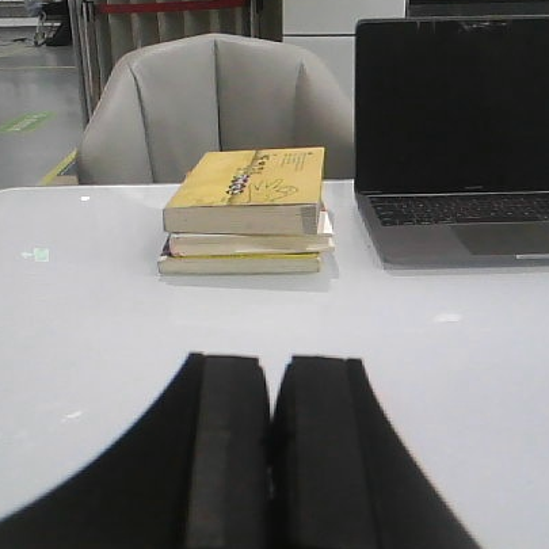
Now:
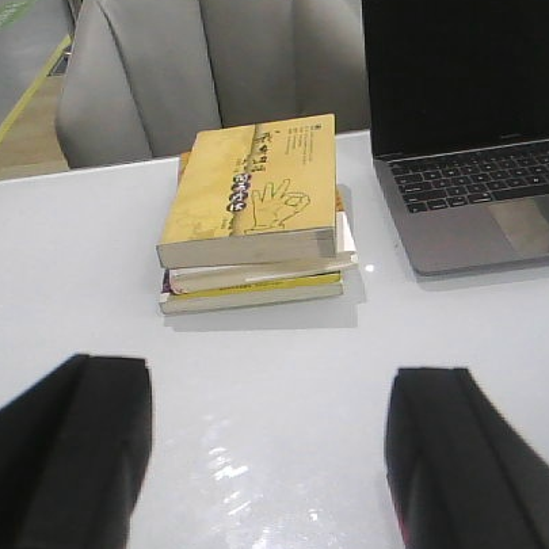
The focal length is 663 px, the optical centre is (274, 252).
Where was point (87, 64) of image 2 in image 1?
[112, 111]
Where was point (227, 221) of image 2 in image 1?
[225, 198]
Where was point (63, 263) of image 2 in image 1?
[72, 240]
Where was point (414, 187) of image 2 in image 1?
[388, 211]
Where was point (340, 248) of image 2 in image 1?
[320, 230]
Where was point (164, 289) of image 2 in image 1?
[163, 253]
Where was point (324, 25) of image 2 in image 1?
[322, 105]
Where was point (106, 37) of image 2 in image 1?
[132, 93]
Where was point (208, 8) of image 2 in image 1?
[223, 84]
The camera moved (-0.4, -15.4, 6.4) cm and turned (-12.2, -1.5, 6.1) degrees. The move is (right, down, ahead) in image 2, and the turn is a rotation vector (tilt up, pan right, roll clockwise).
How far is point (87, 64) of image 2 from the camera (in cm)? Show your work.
In image 1: (112, 111)
Lens distortion: small
With the camera's turn undone = (112, 111) rotated by (12.2, 1.5, -6.1) degrees = (97, -25)
Shift in y = -25 - 64 = -89 px
Pixels from centre = -25 - 252 = -277 px
Depth = (focal length × move down - pixels from centre × move ahead) / shift = (663 × (-15.4) - (-277) × 6.4) / (-89) = (-10210.2 - (-1772.8)) / (-89) = -8437.4 / (-89) = 94.8 cm
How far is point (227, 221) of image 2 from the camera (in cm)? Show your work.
In image 1: (225, 198)
Lens distortion: small
With the camera's turn undone = (225, 198) rotated by (12.2, 1.5, -6.1) degrees = (227, 57)
Shift in y = 57 - 221 = -164 px
Pixels from centre = 57 - 252 = -195 px
Depth = (focal length × move down - pixels from centre × move ahead) / shift = (663 × (-15.4) - (-195) × 6.4) / (-164) = (-10210.2 - (-1248)) / (-164) = -8962.2 / (-164) = 54.6 cm
